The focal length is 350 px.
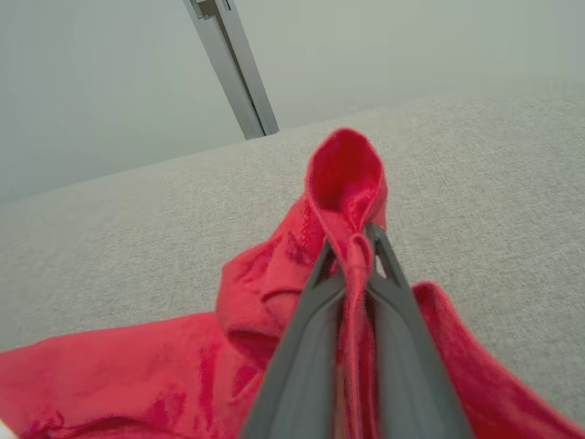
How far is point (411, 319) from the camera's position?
0.07 meters

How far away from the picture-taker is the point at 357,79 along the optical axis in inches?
24.97

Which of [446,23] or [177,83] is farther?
[177,83]

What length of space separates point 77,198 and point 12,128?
478mm

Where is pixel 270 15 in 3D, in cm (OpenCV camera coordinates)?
(-3.7, -34.3, 57.9)

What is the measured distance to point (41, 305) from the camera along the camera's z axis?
0.27 metres

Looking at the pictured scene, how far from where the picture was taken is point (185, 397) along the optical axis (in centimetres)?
16.3

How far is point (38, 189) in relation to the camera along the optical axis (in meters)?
0.82

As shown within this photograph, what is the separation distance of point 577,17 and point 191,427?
0.79 metres

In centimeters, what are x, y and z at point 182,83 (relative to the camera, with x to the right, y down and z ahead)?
(-20.1, -25.1, 66.6)

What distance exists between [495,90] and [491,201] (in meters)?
0.20

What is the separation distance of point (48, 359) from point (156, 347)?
0.201ft

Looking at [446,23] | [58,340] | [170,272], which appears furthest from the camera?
[446,23]

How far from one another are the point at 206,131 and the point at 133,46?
188 mm

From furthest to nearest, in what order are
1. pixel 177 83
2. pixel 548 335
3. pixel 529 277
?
pixel 177 83, pixel 529 277, pixel 548 335

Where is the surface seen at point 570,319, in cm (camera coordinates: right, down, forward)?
(13.2, 4.8, 14.8)

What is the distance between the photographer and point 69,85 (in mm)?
676

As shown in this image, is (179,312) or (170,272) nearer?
(179,312)

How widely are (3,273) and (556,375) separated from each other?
1.329 feet

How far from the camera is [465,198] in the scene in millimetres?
226

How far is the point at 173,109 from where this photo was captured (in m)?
0.70

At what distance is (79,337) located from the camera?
203 mm

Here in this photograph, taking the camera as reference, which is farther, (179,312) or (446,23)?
(446,23)
